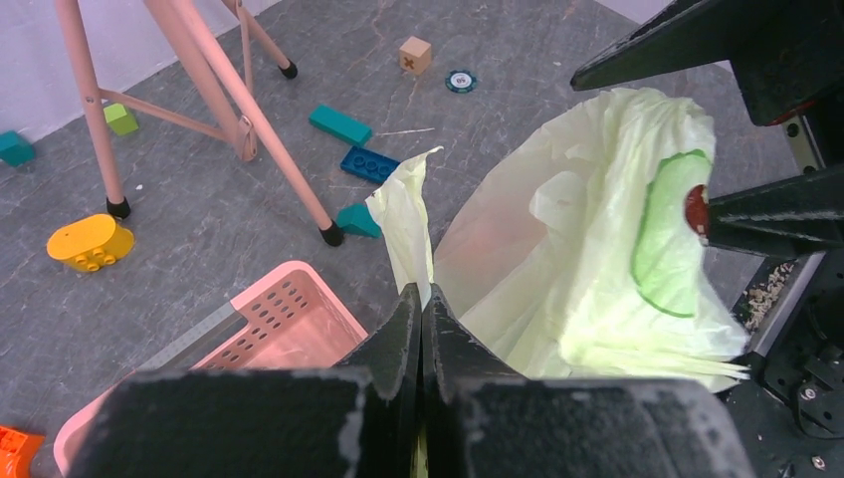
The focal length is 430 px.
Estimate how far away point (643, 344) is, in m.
0.13
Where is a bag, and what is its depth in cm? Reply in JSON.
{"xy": [610, 214], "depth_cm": 14.0}
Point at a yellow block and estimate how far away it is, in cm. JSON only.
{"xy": [92, 241], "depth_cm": 41.5}
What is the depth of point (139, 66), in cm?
54.8
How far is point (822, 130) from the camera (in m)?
0.18
